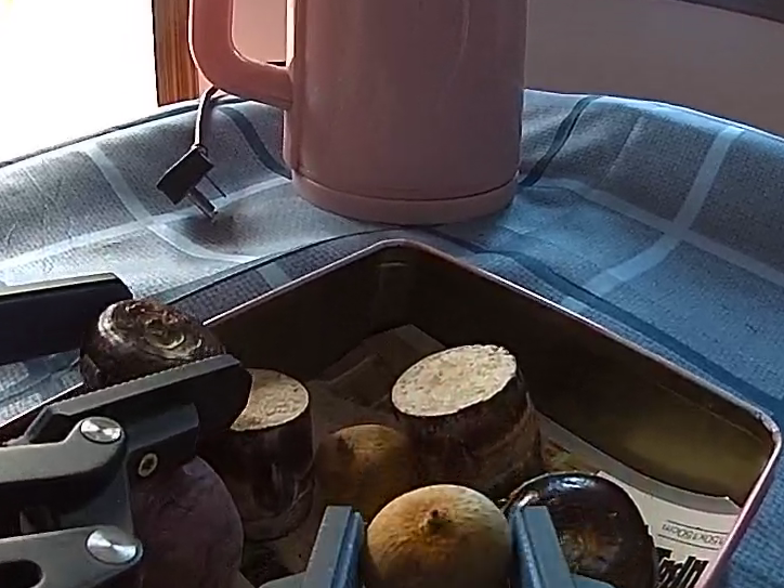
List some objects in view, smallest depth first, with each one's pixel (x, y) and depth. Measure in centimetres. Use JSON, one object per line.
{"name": "dark brown water chestnut", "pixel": [129, 340], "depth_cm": 14.6}
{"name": "cut sugarcane piece", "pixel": [468, 417], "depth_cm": 17.3}
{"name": "black power plug", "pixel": [183, 180], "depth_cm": 32.9}

